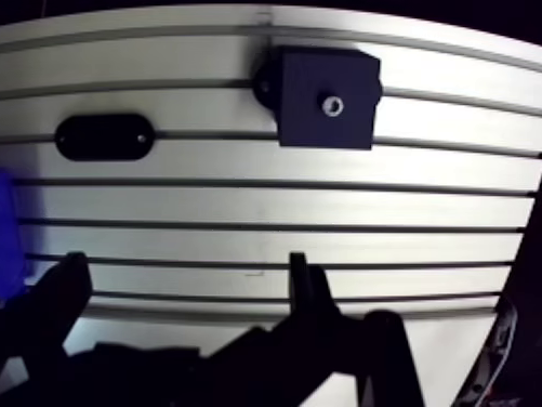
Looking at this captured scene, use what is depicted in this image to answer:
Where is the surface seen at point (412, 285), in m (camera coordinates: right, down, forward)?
(0.174, 0.099, 0.482)

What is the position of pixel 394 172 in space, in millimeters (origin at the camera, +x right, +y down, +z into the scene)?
(127, -32, 413)

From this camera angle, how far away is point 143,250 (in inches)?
17.51

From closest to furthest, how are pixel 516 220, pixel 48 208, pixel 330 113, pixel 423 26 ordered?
pixel 330 113 < pixel 423 26 < pixel 48 208 < pixel 516 220

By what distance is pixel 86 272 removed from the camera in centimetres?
16.2

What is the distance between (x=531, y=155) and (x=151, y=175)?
426mm

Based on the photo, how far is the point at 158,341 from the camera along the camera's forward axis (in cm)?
49.7

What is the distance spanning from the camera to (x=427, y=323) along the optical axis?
0.501m

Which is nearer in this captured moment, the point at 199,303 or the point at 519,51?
the point at 519,51

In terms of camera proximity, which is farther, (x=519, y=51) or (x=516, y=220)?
(x=516, y=220)

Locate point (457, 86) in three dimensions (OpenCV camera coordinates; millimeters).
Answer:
(185, -117, 371)

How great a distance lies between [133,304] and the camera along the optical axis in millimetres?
483

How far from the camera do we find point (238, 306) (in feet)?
1.585

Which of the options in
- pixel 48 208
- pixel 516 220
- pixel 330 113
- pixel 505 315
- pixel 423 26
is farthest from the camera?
pixel 505 315

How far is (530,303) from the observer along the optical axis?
1.839m

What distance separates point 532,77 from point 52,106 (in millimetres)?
499

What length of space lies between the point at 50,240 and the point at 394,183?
1.291ft

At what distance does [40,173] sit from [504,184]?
0.518m

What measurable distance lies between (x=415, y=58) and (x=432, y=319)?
330 millimetres

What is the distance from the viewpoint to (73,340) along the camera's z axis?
0.498 meters

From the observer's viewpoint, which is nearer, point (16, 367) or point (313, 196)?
point (313, 196)

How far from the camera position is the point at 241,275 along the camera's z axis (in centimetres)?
46.5

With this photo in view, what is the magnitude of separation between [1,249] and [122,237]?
0.466 ft
